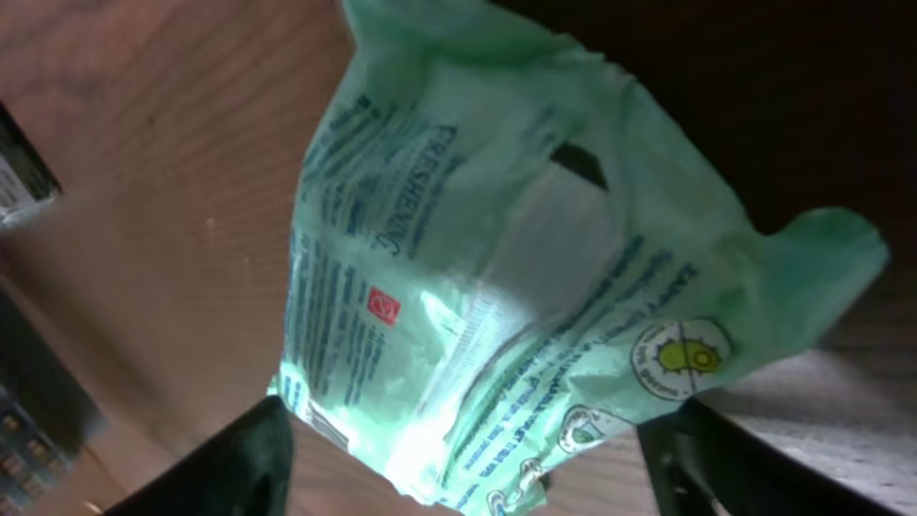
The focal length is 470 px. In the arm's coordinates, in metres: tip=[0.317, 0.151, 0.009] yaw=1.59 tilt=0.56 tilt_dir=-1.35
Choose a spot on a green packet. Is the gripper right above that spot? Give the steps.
Green packet: at (530, 298)
Where the gripper would land: (453, 426)
Gap right in the picture: about 0.015 m
Gap up in the picture: about 0.038 m
Picture right, in the arm's axes = (cos(yaw), sin(yaw)) = (cos(1.59), sin(1.59)) = (-0.019, 1.000)
Picture up, in the arm's axes = (-sin(yaw), cos(yaw)) = (-1.000, -0.019)
Move = gap right * picture right + gap up * picture up = 0.015 * (-0.019, 1.000) + 0.038 * (-1.000, -0.019) = (-0.038, 0.014) m
Goal = tip + move = (0.317, 0.151) + (-0.038, 0.014) = (0.279, 0.165) m
Distance to move = sqrt((-0.038)^2 + 0.014^2) = 0.040 m
Lined up (within 0.02 m)? 0.040 >= 0.02, so no
